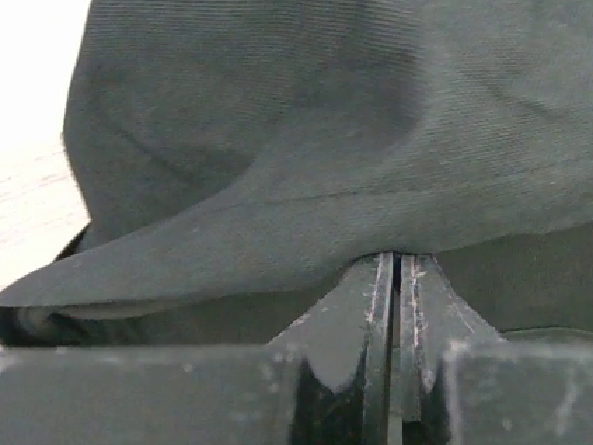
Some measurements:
deeper of the spot at <258, 134> and the spot at <31, 89> - the spot at <31, 89>
camera range to the spot at <519, 159> - 118 mm
measured depth of the spot at <98, 9> - 162 mm
